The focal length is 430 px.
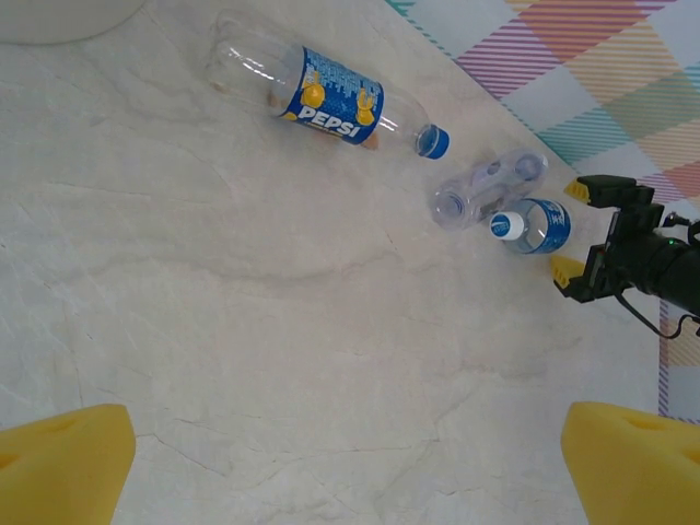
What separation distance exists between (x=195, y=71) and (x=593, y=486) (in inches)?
14.01

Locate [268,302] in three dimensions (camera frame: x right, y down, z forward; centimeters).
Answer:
(-5.9, 3.0, 33.9)

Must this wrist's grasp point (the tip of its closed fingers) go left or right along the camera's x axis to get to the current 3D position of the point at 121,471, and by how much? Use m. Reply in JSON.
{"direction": "left", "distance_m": 0.047}

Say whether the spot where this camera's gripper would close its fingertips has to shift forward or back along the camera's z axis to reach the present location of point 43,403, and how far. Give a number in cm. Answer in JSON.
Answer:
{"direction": "forward", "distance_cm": 15.8}

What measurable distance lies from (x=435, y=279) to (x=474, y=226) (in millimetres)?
92

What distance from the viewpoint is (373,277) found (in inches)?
15.79

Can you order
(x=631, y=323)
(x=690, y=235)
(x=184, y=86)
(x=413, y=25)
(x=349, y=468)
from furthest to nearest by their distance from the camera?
(x=631, y=323) → (x=413, y=25) → (x=690, y=235) → (x=349, y=468) → (x=184, y=86)

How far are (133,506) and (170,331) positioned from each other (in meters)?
0.11

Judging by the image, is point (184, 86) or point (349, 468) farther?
point (349, 468)

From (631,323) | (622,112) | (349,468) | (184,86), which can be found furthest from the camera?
(631,323)

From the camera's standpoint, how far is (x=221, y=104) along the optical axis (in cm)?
34.1

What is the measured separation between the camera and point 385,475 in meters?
0.38

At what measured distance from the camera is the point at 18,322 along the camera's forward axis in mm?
250

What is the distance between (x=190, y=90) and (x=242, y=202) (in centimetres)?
9.4

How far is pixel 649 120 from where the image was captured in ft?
1.80

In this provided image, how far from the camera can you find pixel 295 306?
0.35 m

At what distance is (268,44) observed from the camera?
14.59 inches

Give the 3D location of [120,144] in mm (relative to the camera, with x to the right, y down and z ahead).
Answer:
(-154, -82, 295)

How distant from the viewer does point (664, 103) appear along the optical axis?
1.702 ft

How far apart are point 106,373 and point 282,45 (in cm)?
30.3

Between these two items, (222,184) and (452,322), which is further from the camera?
(452,322)

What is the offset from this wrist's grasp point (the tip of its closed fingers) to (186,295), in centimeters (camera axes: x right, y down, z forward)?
(-11.3, -1.2, 21.3)

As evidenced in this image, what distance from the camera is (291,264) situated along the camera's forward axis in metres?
0.35

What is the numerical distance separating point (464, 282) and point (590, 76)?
299mm

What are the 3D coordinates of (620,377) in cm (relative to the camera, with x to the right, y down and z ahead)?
(41.0, 16.9, 63.0)

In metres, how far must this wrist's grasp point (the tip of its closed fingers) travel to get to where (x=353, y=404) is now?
0.29

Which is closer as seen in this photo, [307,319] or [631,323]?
[307,319]
